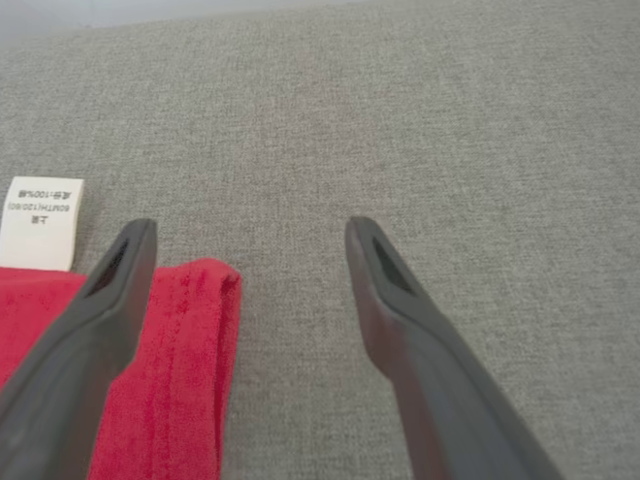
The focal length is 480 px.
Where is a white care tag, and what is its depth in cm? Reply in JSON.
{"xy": [45, 198], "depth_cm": 15.8}
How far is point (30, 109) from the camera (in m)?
0.218
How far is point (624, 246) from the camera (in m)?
0.140
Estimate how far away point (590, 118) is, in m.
0.173
